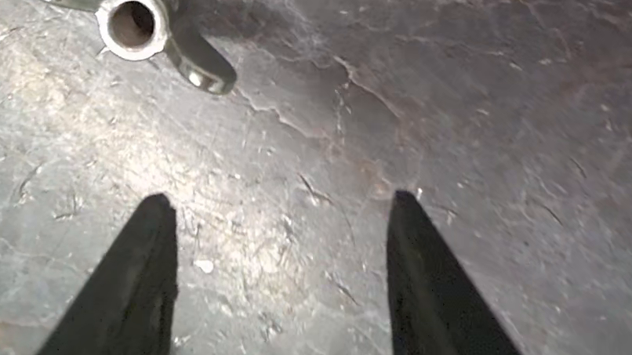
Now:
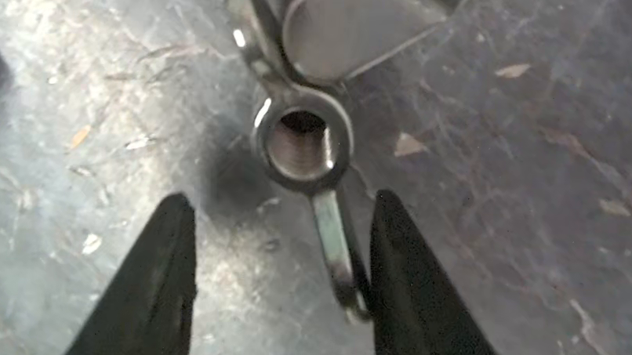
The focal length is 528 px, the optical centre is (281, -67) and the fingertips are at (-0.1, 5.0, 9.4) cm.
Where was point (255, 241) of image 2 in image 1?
[104, 82]
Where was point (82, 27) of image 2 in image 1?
out of view
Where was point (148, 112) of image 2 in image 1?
[5, 11]
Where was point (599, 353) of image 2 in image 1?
[366, 90]
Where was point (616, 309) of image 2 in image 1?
[368, 54]
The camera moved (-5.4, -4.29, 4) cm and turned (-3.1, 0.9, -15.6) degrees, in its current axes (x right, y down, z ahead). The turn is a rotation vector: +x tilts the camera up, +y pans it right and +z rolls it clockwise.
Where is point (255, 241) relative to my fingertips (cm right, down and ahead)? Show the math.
Same point in image 1: (104, 82)
Lens distortion: small
Corrected for the turn = (104, 82) rotated by (3.1, -0.9, 15.6) degrees = (67, -1)
Shift in y = -1 - 241 = -242 px
Pixels from centre = -1 - (-67) = 66 px
Depth = (focal length * move down - pixels from centre * move ahead) / shift = (528 * (-4.29) - 66 * 4) / (-242) = (-2265.12 - 264) / (-242) = -2529.12 / (-242) = 10.5 cm
Right of the camera: about -0.5 cm
Down from the camera: about 5.8 cm
Offset = (right, down, depth) - fingertips = (-0.5, 5.8, 10.5) - (-0.1, 5.0, 9.4) = (-0.4, 0.8, 1.1) cm
Between the fingers? maybe
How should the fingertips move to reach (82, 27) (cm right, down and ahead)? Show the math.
Same point in image 1: out of view, so can't triangulate
Depth: about 10.4 cm
Right of the camera: about -3.9 cm
Down from the camera: about 1.7 cm
Offset = (right, down, depth) - fingertips = (-3.9, 1.7, 10.4) - (-0.1, 5.0, 9.4) = (-3.8, -3.3, 1.0) cm
Between the fingers? no
